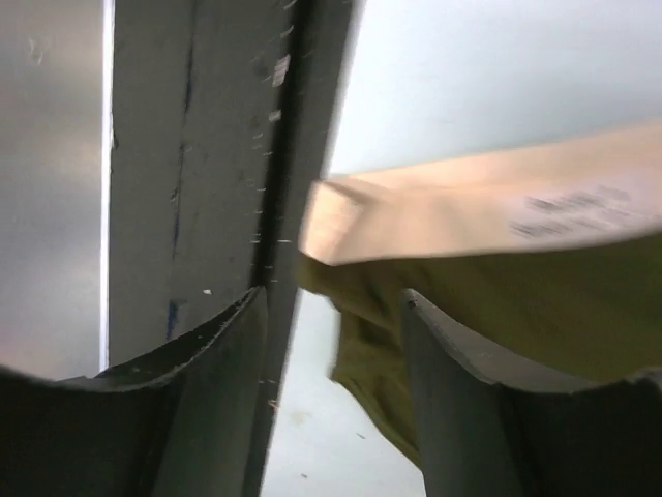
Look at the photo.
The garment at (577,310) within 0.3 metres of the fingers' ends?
Yep
